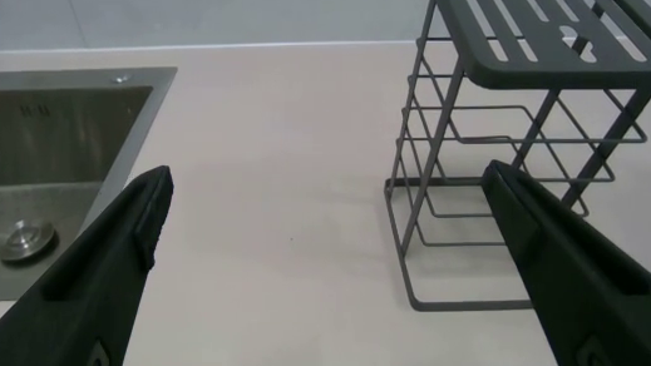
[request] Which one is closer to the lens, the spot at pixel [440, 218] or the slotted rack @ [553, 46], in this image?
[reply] The slotted rack @ [553, 46]
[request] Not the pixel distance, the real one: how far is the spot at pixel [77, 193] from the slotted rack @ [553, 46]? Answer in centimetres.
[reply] 67.8 centimetres
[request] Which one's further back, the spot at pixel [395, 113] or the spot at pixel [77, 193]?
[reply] The spot at pixel [77, 193]
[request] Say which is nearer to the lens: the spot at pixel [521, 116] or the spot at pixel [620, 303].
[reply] The spot at pixel [620, 303]
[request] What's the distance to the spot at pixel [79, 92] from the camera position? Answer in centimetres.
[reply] 57.3 centimetres
